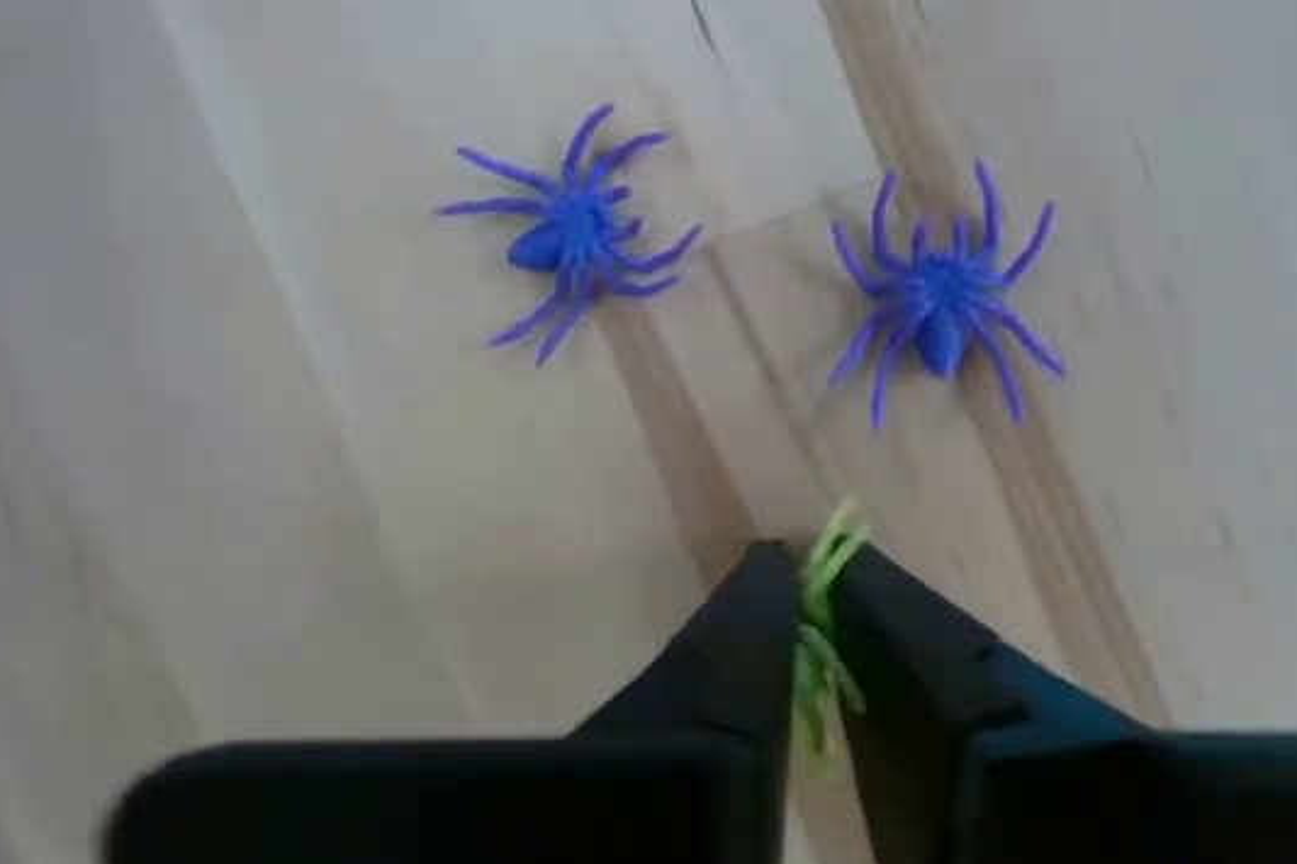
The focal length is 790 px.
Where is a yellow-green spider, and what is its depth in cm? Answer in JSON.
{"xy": [821, 607], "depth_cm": 10.4}
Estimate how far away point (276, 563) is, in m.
0.123
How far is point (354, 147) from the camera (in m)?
0.111
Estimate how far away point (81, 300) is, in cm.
12.0
